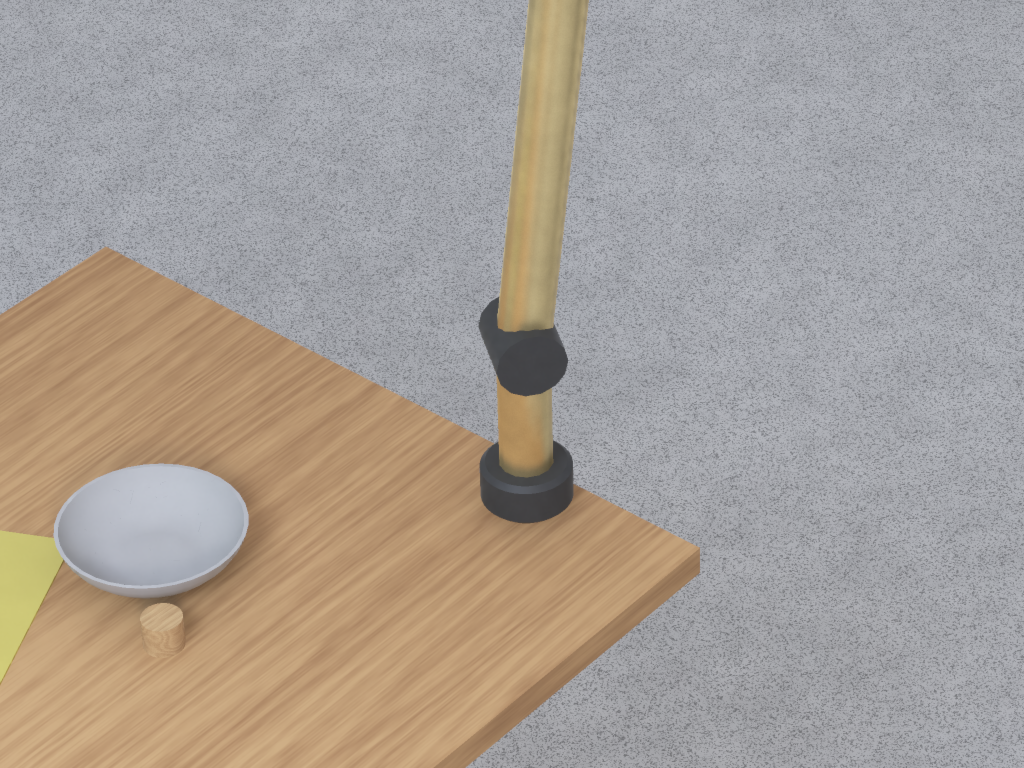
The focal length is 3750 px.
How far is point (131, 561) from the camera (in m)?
2.718
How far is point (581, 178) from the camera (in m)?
4.276
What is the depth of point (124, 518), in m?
2.750
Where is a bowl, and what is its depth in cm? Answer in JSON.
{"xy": [151, 529], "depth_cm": 274.6}
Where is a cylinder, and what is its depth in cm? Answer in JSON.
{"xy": [162, 630], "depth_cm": 262.6}
